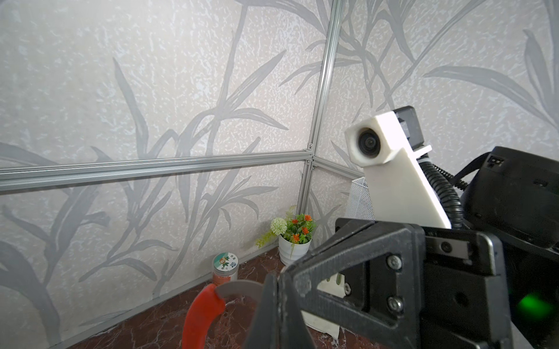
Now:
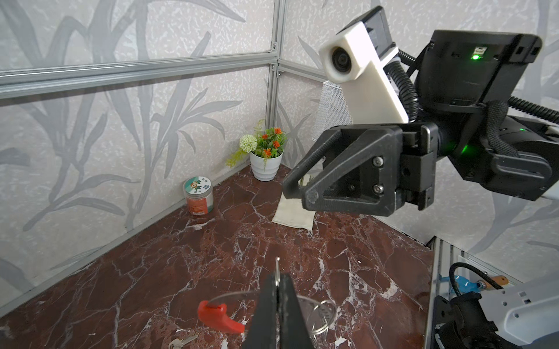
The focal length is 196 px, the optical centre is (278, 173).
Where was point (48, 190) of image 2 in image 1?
[110, 248]
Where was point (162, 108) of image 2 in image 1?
[213, 189]
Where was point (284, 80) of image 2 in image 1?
[317, 173]
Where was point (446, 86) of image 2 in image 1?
moved
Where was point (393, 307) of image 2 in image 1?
out of view
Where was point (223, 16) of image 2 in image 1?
[272, 126]
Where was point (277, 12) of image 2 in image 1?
[314, 123]
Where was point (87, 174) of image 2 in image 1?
[141, 238]
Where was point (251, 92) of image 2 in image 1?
[287, 180]
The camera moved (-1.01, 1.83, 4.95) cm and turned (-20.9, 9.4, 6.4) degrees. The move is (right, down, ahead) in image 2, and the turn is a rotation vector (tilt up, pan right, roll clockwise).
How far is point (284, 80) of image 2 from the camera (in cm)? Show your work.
In image 1: (317, 173)
Lens distortion: small, but non-square pixels can throw off triangulation
Depth by eye ≈ 77.1 cm
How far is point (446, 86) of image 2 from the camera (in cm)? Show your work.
In image 1: it moved, so can't triangulate
Depth by eye ≈ 17.7 cm
